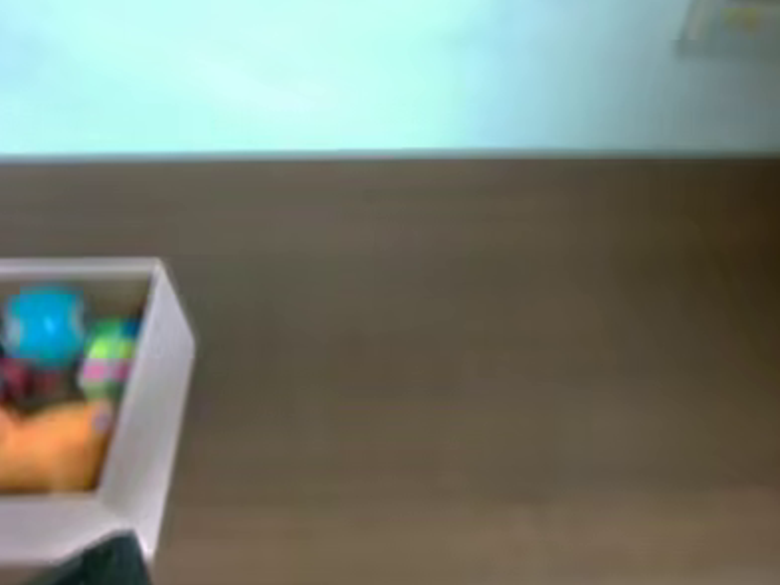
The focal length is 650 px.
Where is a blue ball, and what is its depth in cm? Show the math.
Location: (42, 343)
Endpoints: (44, 287), (44, 367)
Apparent size = 367 - 287 = 80 px
Real size ~ 5.7 cm
Distance = focal length * real size / apparent size = 650 * 5.7 / 80 = 46.3 cm
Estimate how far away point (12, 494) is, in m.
0.415
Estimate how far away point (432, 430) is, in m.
0.532
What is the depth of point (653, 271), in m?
0.662
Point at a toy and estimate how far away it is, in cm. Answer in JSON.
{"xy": [34, 454], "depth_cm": 40.0}
